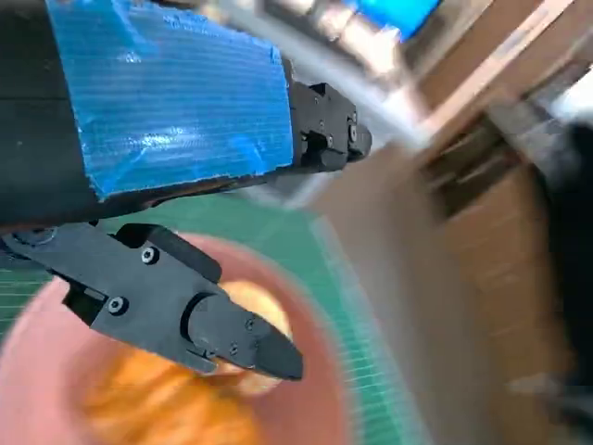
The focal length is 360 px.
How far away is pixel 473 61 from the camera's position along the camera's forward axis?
10.398ft

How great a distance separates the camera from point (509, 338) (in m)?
1.923

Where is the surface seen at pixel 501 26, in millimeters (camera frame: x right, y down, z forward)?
(1760, -1693, 3066)

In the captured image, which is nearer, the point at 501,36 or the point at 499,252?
the point at 499,252

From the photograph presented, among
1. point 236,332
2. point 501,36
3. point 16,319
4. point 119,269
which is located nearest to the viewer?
point 119,269

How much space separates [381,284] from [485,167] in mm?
1332

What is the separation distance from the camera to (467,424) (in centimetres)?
155.3

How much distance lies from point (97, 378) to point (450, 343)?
76.21 inches

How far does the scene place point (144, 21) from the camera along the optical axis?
56mm

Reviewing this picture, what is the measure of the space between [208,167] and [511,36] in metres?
3.626

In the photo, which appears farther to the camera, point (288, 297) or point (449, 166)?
point (449, 166)

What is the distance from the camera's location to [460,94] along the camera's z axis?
3148mm

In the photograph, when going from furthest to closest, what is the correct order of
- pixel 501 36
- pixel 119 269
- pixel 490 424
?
1. pixel 501 36
2. pixel 490 424
3. pixel 119 269

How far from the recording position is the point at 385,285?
6.094 feet

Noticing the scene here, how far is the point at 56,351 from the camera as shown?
18.6 centimetres

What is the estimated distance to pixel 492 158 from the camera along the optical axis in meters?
2.494

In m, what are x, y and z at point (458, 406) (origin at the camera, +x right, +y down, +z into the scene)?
(0.719, 0.801, 1.590)

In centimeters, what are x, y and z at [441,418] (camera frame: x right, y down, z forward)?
(60.4, 80.0, 148.8)

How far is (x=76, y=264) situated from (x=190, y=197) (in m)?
0.362

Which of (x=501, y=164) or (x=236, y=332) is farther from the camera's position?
(x=501, y=164)

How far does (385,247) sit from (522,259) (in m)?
0.765

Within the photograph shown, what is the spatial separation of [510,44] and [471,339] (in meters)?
2.397

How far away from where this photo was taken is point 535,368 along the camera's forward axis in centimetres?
176.9
